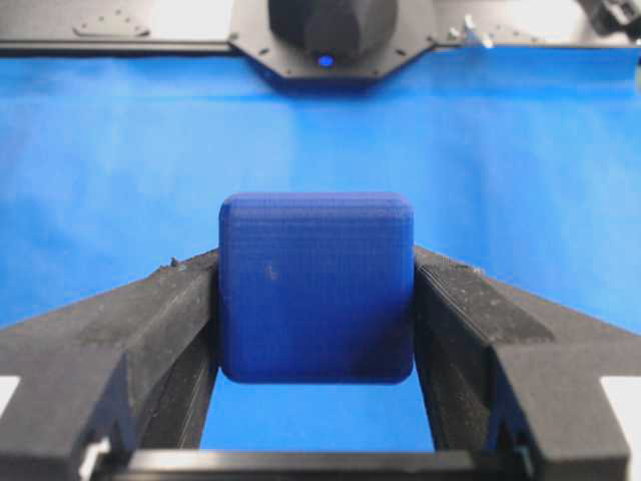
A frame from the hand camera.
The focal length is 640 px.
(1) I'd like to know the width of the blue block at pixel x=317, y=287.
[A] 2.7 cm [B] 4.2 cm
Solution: [B]
